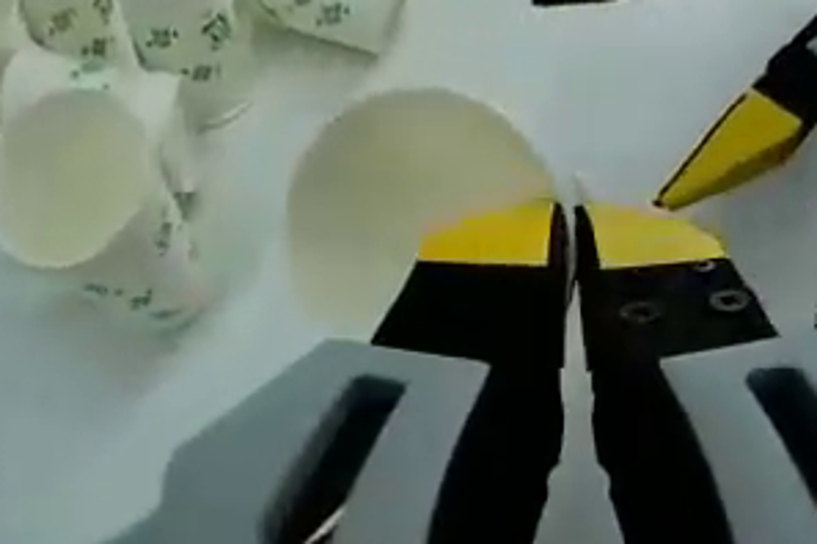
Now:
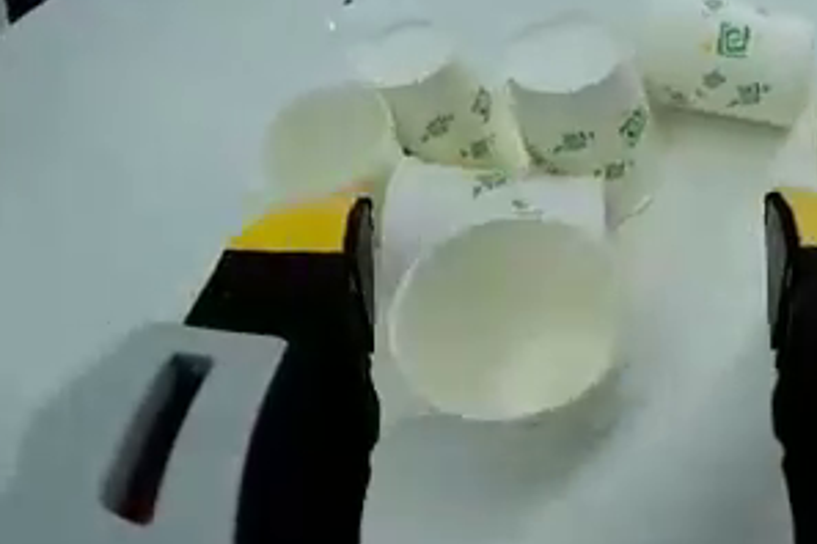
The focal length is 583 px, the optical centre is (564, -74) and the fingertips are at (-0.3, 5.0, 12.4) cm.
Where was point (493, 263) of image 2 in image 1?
[55, 128]
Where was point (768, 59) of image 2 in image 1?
out of view
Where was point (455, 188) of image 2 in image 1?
[58, 71]
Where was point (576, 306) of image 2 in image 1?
[113, 171]
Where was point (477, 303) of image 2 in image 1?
[42, 164]
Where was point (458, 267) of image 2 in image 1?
[30, 131]
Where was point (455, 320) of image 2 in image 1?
[27, 177]
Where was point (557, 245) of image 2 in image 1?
[108, 117]
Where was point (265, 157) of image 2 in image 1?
out of view
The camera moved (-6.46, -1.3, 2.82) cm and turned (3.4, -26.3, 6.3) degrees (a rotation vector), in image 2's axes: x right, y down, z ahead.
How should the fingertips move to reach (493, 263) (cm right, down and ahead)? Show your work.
Match in image 1: (55, 128)
Lens distortion: too large to triangulate
Depth by eye ≈ 16.5 cm
Right of the camera ≈ -2.3 cm
Down from the camera ≈ 10.9 cm
Offset = (right, down, depth) - fingertips = (-2.3, 10.9, 16.5) - (-0.3, 5.0, 12.4) = (-2.0, 5.9, 4.1) cm
Between the fingers? no
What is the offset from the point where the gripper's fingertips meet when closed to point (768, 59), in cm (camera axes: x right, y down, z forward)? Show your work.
Match in image 1: out of view, so can't triangulate
Depth by eye ≈ 25.6 cm
Right of the camera ≈ 9.6 cm
Down from the camera ≈ 6.2 cm
Offset = (right, down, depth) - fingertips = (9.6, 6.2, 25.6) - (-0.3, 5.0, 12.4) = (9.9, 1.2, 13.2) cm
Between the fingers? no
